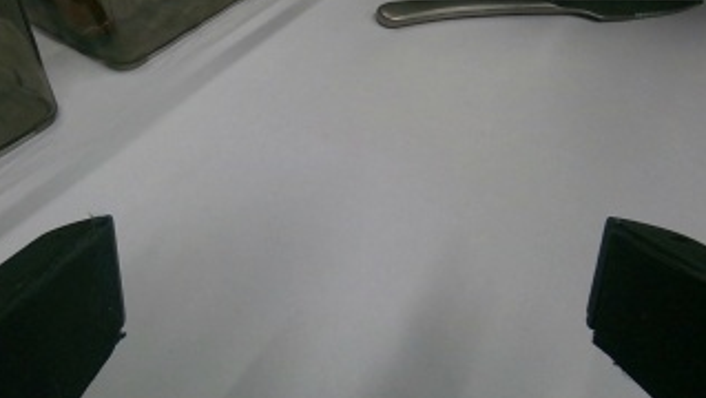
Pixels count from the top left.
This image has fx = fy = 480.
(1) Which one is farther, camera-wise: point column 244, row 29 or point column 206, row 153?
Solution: Point column 244, row 29
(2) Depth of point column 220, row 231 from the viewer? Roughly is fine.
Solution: 16 cm
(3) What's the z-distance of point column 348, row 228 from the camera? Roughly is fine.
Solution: 17 cm
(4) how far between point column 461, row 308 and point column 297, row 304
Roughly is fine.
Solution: 5 cm
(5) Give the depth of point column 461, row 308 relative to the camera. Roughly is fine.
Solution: 16 cm
